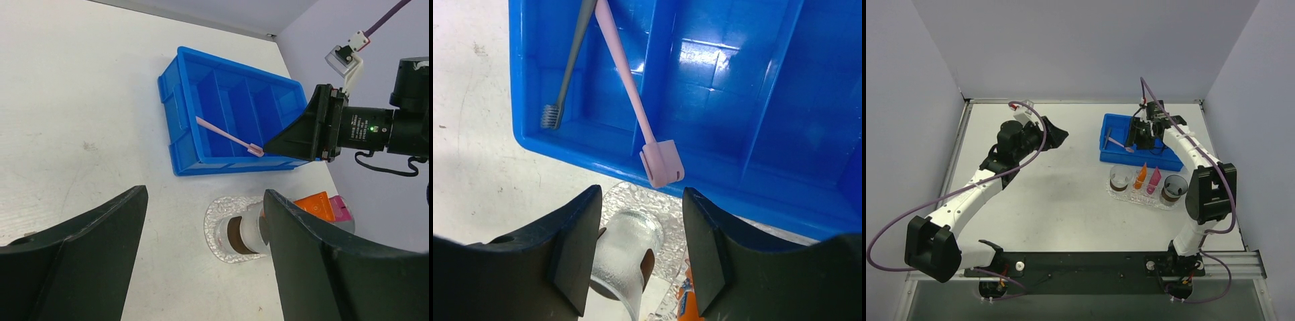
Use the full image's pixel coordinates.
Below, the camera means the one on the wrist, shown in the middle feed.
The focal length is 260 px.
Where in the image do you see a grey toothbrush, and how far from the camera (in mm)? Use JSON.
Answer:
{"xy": [568, 70], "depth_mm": 217}

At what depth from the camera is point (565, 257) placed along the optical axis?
82mm

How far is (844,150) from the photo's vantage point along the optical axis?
0.208 meters

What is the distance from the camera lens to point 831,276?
1.43 inches

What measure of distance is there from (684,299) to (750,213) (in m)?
0.091

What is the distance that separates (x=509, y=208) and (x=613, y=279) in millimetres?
233

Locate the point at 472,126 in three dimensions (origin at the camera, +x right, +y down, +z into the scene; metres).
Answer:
(-0.219, -0.042, 0.330)

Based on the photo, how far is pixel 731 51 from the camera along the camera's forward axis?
0.210 meters

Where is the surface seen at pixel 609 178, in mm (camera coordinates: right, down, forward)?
(-40, 21, 292)

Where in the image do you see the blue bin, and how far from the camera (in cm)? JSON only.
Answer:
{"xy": [734, 94], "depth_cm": 21.9}

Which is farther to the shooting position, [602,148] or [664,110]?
[664,110]

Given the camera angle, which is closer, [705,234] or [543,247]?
[543,247]

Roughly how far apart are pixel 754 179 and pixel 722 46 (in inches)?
4.30

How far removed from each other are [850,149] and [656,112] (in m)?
0.158

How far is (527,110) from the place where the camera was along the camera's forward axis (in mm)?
198

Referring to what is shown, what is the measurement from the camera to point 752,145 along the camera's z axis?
0.581 feet

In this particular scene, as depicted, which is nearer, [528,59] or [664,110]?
[528,59]

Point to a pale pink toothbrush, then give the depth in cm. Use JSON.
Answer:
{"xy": [628, 87], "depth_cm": 18.6}

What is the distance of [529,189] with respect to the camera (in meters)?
0.336

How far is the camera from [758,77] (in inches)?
8.24
